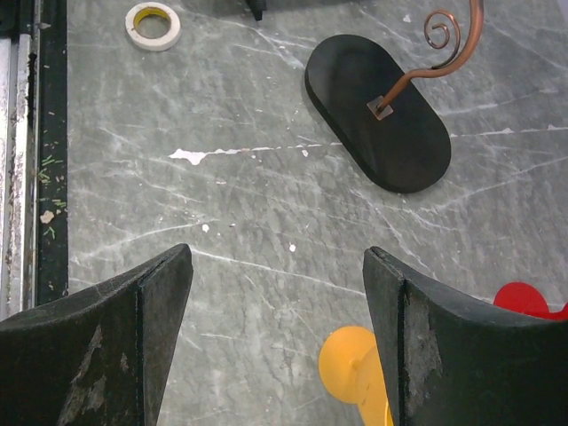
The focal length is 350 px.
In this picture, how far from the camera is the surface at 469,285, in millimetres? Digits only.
402

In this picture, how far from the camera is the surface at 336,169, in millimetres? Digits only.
409

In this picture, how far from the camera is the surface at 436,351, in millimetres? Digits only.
80

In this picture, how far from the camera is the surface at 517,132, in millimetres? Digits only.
468

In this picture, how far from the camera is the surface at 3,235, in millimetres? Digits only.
332

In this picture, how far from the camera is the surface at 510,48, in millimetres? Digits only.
504

